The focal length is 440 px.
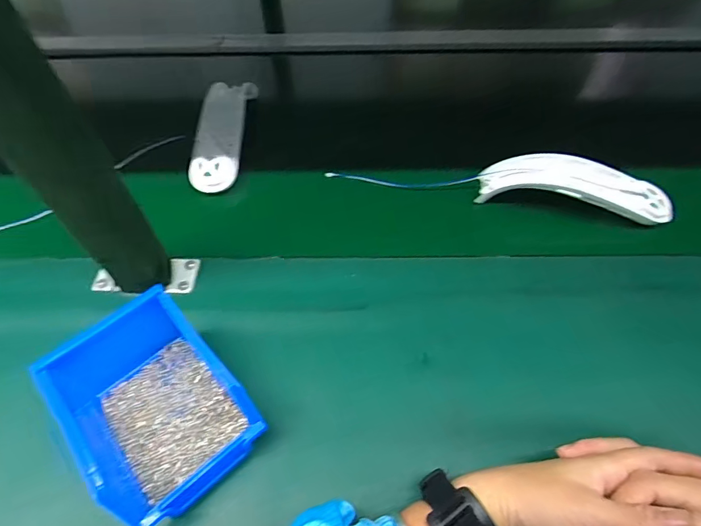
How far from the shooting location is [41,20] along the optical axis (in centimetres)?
98.4

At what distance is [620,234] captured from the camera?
50.1 centimetres

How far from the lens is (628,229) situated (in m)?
0.50

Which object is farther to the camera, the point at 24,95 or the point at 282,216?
the point at 282,216

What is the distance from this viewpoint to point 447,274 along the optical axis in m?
0.45

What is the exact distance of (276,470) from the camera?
0.36 meters

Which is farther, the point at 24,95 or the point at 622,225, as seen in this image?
the point at 622,225

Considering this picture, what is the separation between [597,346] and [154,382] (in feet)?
1.58

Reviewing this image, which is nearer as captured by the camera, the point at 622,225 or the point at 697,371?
the point at 697,371

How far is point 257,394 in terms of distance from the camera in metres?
0.40

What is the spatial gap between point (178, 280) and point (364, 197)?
24.6cm

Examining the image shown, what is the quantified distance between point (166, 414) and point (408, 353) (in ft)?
0.71

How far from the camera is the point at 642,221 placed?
0.48 metres

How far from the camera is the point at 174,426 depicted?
356 millimetres

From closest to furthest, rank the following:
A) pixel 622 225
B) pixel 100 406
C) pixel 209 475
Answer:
pixel 209 475, pixel 100 406, pixel 622 225

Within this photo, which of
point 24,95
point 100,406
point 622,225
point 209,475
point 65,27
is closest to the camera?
point 24,95

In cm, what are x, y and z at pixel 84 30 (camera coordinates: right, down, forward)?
(-61.2, -53.6, 101.4)

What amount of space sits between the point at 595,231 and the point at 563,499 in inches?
13.67

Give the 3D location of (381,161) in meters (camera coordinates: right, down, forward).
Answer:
(0.062, -0.204, 0.885)

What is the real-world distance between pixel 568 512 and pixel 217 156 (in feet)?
1.55

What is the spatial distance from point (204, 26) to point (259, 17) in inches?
5.03

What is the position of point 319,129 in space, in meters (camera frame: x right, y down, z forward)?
(-0.068, -0.295, 0.968)

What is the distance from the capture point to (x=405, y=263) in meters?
0.46
